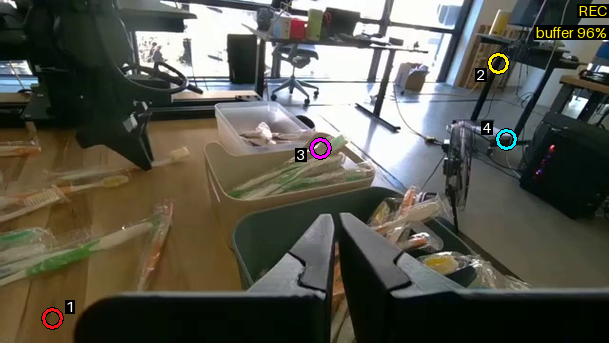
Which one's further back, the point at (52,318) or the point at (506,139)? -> point at (506,139)
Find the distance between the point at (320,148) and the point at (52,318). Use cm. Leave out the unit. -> 33
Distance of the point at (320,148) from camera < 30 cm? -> no
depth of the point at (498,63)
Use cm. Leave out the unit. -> 298
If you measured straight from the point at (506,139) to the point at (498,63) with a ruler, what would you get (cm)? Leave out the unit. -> 77
